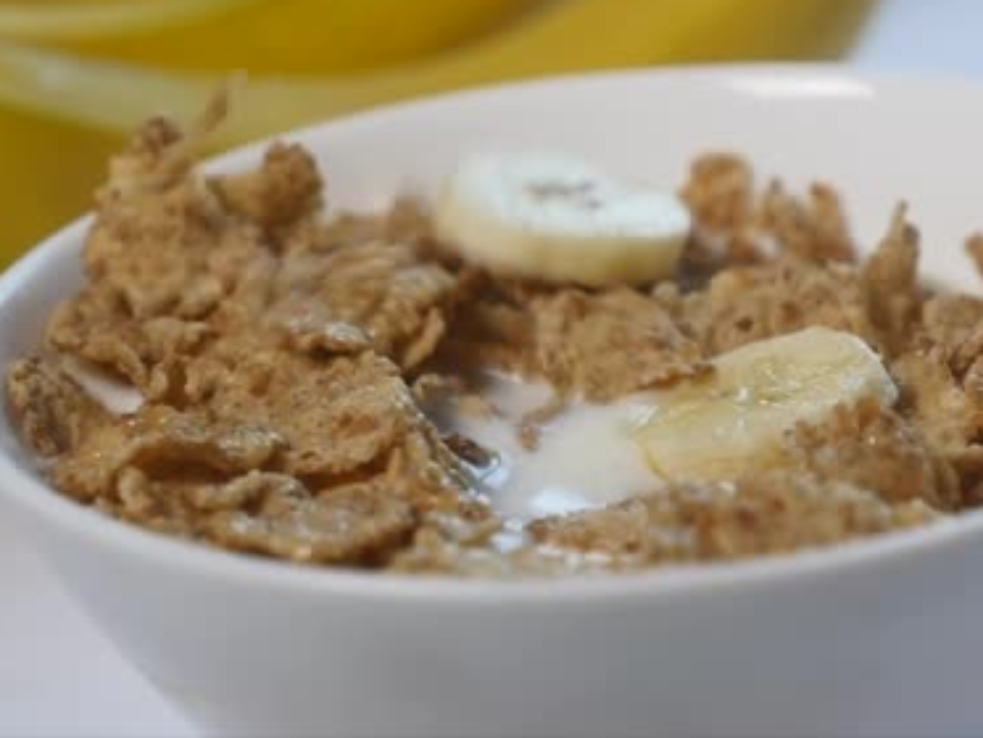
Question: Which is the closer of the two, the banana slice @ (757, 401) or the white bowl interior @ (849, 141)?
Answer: banana slice

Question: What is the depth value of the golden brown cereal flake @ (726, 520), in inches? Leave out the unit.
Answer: 12.4

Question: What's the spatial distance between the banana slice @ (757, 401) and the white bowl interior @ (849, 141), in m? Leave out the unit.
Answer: 0.071

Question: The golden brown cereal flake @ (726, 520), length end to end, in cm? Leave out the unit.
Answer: 3.6

